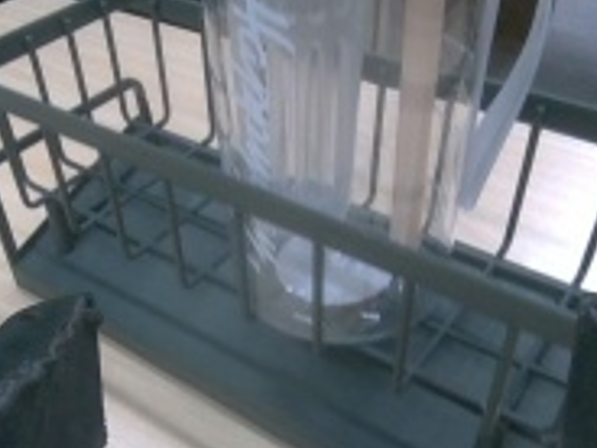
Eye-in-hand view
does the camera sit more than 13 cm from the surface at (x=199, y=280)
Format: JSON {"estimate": true}
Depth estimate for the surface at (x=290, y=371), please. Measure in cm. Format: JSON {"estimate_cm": 24.6}
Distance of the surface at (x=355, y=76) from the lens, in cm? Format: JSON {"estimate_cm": 16.2}
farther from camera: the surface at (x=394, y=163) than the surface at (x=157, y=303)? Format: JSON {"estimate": false}
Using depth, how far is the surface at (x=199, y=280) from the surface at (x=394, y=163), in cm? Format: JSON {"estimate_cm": 12.7}
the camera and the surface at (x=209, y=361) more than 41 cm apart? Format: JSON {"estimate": false}
